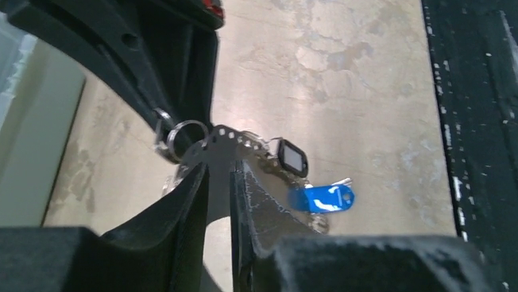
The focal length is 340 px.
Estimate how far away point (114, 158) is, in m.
0.421
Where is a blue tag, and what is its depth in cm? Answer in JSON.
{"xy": [329, 198], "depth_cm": 28.0}
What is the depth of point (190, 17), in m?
0.190
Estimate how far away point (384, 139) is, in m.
0.308
